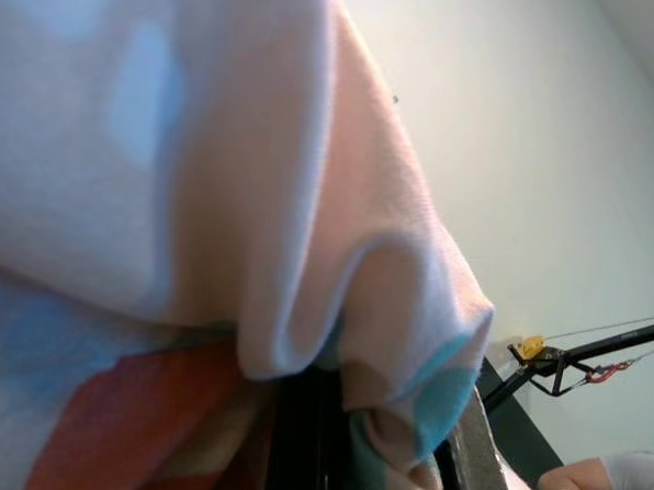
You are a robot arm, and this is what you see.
### How far is the point at [14, 129] from where the picture was taken? A rough figure will do.
3 in

### What is the distance between the camera and the point at [11, 288]? A rough figure will do.
3 in

### What is the distance between the point at [1, 294] and the point at [170, 312], measured point to point? A rough figure will do.
1 in

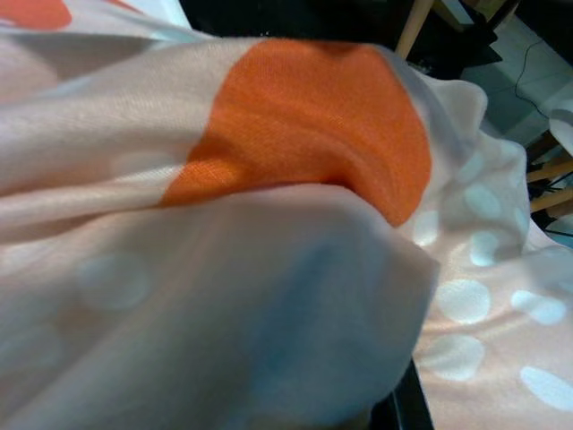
### How far is the point at [534, 416] from where the picture was taken? A rough figure will do.
3 in

### What is the distance between the camera and the point at [558, 314]? A rough figure will do.
4 in

### What is the distance between the point at [534, 416] and the point at [148, 184], measured point to point? A rough figure will do.
4 in

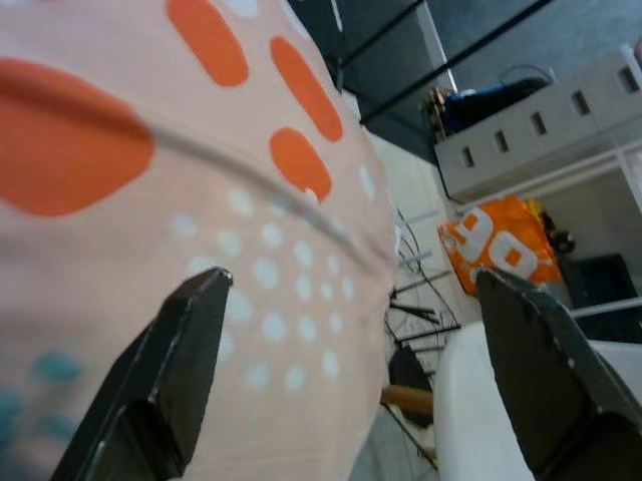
### How far is the point at [242, 191] from where the picture was taken? A rough figure will do.
7 in

### What is the distance between the camera and the point at [112, 85]? A rough figure will do.
6 in

### What is the distance between the point at [62, 115] and the point at [242, 191], measured point to point? A rough figure will do.
3 in

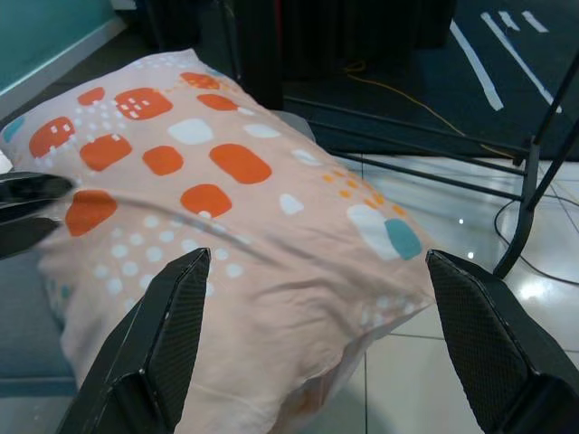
### How far is the point at [130, 278] from where the picture was taken? A rough figure will do.
12 in

### What is the distance between the camera and the point at [276, 281]? A rough figure will do.
12 in

### What is the distance between the point at [23, 336] and the point at [57, 117], measured point to point? A rough figure will do.
10 in

